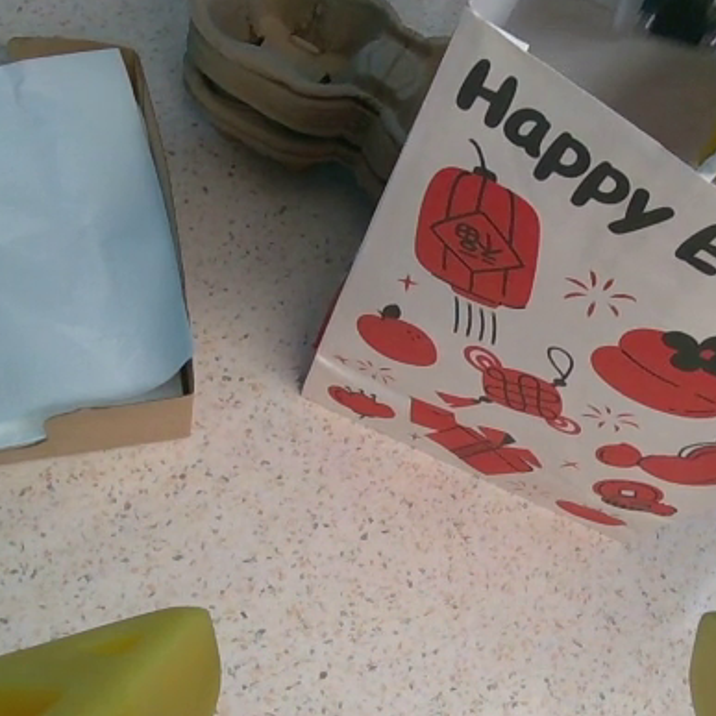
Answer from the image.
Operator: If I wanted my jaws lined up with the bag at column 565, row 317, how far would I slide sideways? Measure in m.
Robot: right: 0.038
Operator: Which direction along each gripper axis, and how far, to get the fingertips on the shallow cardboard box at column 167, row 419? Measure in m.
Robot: left: 0.136, down: 0.097, forward: 0.225
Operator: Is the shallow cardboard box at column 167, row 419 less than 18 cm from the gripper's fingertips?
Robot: no
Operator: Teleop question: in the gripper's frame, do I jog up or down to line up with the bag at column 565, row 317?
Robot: down
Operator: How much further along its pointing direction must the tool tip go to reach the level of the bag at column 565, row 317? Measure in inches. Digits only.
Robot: 6.7
